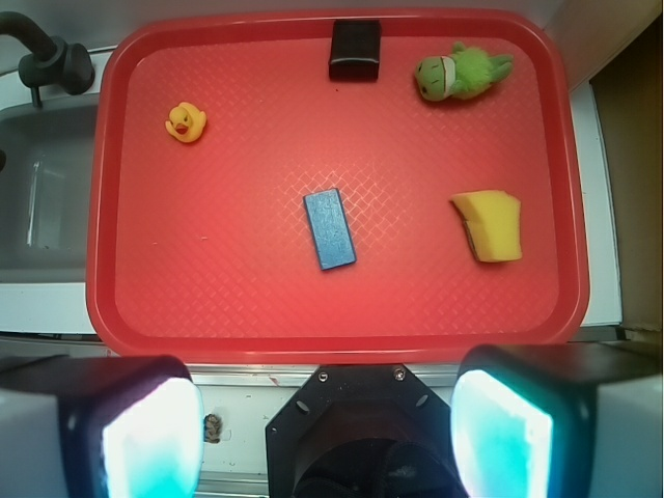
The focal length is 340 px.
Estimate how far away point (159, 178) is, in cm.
30.3
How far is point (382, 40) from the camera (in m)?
0.307
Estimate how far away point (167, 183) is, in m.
0.302
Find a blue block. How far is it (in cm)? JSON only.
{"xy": [329, 229], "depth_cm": 28.2}
